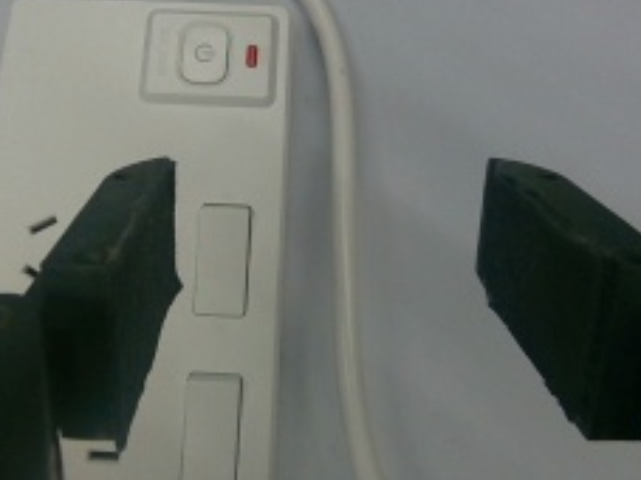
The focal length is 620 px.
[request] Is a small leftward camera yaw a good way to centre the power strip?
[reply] Yes.
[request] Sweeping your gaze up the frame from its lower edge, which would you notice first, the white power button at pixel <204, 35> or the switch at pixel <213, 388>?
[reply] The switch.
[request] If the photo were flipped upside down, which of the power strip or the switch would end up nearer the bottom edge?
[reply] The power strip.
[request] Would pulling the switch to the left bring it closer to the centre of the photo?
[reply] No.
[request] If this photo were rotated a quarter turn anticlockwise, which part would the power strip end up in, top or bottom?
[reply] Bottom.
